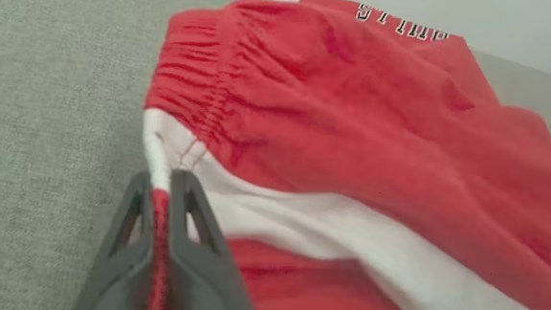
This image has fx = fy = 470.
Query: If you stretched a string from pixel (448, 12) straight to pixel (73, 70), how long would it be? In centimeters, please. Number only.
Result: 57.0
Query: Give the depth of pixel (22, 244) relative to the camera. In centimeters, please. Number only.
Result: 13.4
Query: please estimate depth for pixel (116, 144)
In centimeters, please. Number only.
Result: 17.9
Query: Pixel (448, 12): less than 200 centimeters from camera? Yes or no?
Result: yes
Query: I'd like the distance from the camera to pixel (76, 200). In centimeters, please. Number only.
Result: 15.4
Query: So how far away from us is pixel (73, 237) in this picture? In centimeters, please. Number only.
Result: 14.4
